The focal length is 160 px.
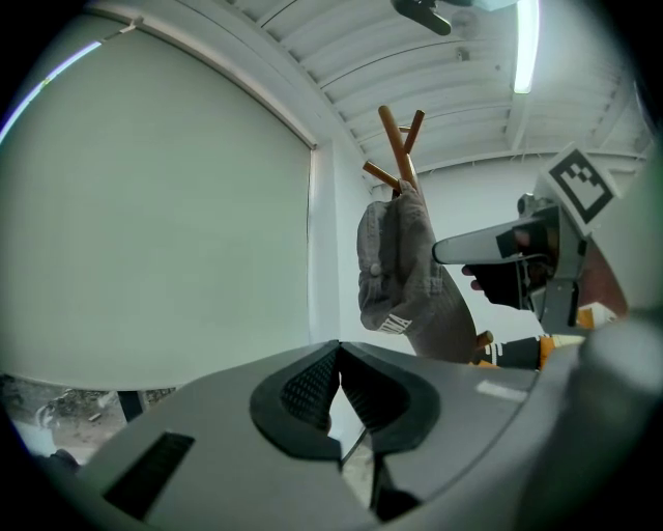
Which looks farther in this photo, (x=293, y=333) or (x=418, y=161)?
(x=418, y=161)

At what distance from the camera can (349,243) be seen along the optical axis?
3.733 feet

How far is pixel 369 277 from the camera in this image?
20.1cm

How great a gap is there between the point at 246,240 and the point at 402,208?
70.4 cm

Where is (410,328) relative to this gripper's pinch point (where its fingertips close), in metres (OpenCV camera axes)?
(0.085, 0.024, 0.060)

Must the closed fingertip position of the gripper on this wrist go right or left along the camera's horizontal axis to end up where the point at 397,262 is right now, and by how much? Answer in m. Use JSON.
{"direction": "right", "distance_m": 0.074}

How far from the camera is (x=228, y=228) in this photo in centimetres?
61.0

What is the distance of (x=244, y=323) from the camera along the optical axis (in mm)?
619

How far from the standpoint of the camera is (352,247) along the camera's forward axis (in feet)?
3.87

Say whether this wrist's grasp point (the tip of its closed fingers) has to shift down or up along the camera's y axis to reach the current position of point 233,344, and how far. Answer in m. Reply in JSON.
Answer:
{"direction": "down", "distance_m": 0.287}

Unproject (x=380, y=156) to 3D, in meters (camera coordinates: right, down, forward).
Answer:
(0.603, -1.377, 1.715)

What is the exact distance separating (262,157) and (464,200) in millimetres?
2148

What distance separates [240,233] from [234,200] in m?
0.17

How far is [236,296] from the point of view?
609 mm

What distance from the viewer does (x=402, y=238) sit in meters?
0.19

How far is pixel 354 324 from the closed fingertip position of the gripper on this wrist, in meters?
1.00

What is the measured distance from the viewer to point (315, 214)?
3.671 ft

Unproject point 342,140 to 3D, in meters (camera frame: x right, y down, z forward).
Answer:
(0.089, -1.221, 1.306)

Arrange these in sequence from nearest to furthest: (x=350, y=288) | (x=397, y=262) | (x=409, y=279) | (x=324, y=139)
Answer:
(x=409, y=279)
(x=397, y=262)
(x=350, y=288)
(x=324, y=139)

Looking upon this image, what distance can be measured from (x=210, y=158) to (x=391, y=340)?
2.08 metres

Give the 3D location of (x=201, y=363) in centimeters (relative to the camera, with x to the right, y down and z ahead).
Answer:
(-49.2, 37.2, 42.1)

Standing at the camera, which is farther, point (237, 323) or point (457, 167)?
point (457, 167)

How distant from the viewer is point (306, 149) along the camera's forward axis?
1206mm

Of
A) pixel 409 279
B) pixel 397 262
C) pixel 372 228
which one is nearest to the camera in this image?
pixel 409 279

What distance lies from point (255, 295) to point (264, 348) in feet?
0.89

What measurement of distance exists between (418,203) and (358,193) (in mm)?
1511
